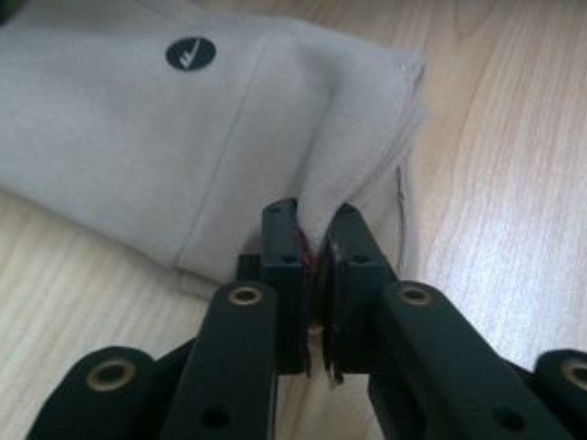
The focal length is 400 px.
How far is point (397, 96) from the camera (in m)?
0.107
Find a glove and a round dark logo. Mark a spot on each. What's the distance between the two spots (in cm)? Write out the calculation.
Glove: pixel (156, 114), depth ≈ 12.5 cm
Round dark logo: pixel (193, 50), depth ≈ 13.4 cm
Offset across the image ≈ 2.6 cm
Depth offset = 13.4 - 12.5 = 0.9 cm
Total distance = sqrt(offset across the image^2 + depth offset^2) = sqrt(2.6^2 + 0.9^2) = 2.8 cm
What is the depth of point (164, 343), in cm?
11.2
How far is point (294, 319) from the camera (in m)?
0.079
